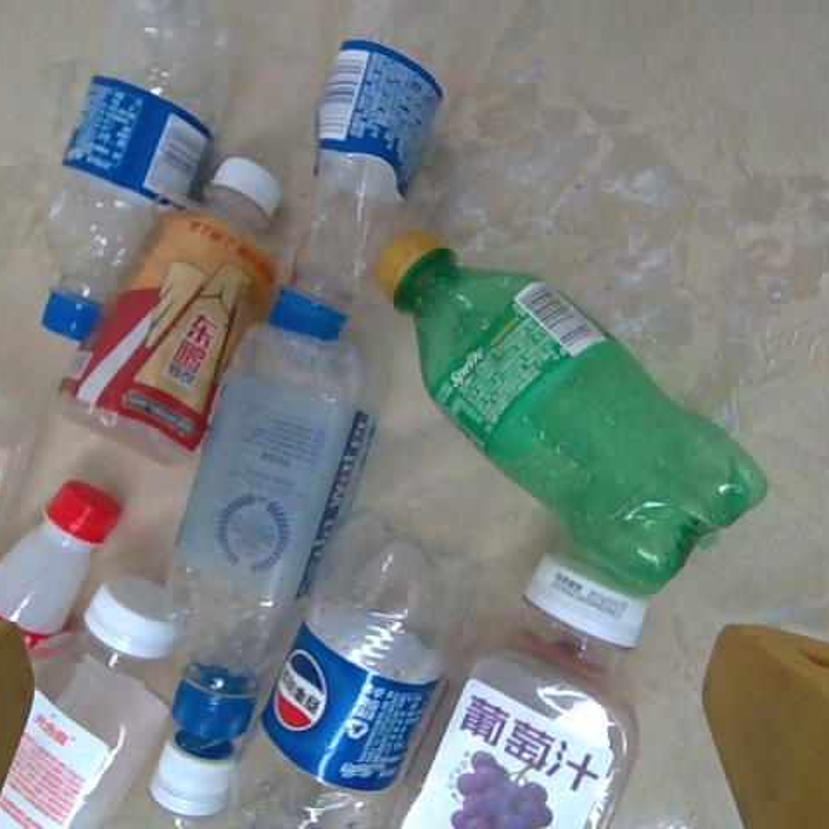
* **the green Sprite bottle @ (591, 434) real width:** 5.9 cm
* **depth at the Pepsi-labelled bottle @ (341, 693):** 23.1 cm
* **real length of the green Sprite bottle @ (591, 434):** 15.6 cm
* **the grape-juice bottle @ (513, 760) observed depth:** 23.0 cm
